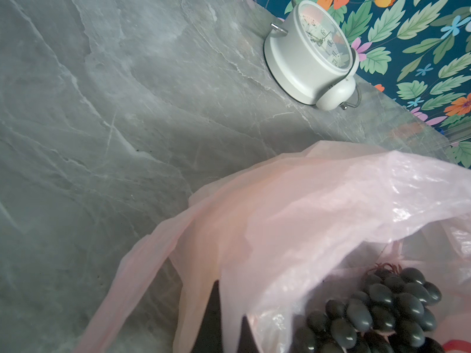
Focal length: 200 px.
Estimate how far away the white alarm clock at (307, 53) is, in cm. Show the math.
True span ≈ 12.6 cm
Edges: (283, 21), (346, 104)
Apparent span = √((346 - 283)² + (104 - 21)²) = 104 px
Distance from the camera = focal length × true span / apparent span = 200 × 12.6 / 104 = 24.2 cm
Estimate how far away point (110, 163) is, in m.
0.14
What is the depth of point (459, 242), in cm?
17.7
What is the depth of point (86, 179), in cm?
13.2
